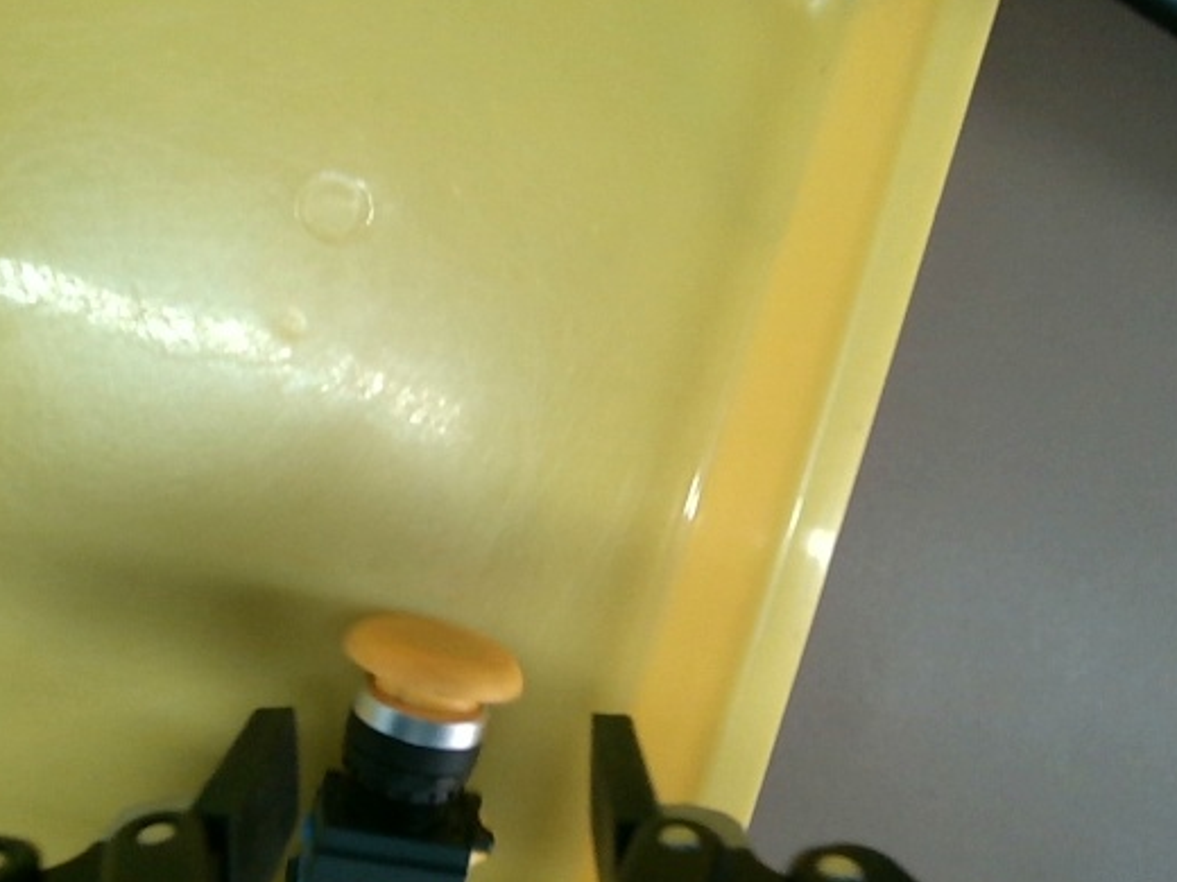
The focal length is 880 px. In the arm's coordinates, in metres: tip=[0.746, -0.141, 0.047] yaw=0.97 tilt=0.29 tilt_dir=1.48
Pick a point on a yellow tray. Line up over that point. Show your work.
Yellow tray: pixel (270, 270)
Going straight down, the gripper lands at: (436, 741)
Offset right in the image ~ -0.031 m
Offset up in the image ~ 0.100 m
Image right, in the arm's axes = (cos(yaw), sin(yaw)) = (cos(0.97), sin(0.97)) = (0.565, 0.825)
Image up, in the arm's axes = (-sin(yaw), cos(yaw)) = (-0.825, 0.565)
Move = offset right * image right + offset up * image up = -0.031 * (0.565, 0.825) + 0.100 * (-0.825, 0.565) = (-0.100, 0.031) m
Target = tip + move = (0.746, -0.141) + (-0.100, 0.031) = (0.646, -0.110) m
Distance to move = sqrt((-0.100)**2 + 0.031**2) = 0.105 m
Lined up already (within 0.02 m)? 0.105 >= 0.02, so no
